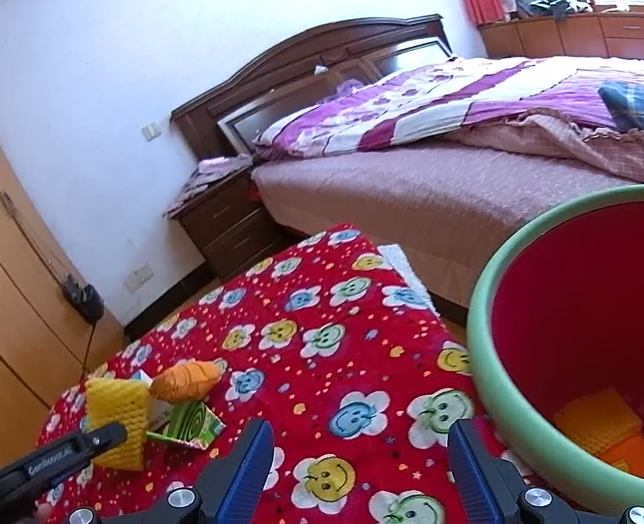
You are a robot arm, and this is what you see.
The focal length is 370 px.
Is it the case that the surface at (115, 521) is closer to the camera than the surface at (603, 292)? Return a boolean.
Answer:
true
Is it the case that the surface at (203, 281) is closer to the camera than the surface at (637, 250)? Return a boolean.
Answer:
false
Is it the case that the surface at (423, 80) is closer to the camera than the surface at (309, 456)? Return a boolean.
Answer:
false
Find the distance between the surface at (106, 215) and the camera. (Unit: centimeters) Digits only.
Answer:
179.0
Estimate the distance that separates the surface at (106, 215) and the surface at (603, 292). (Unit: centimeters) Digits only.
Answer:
213.6
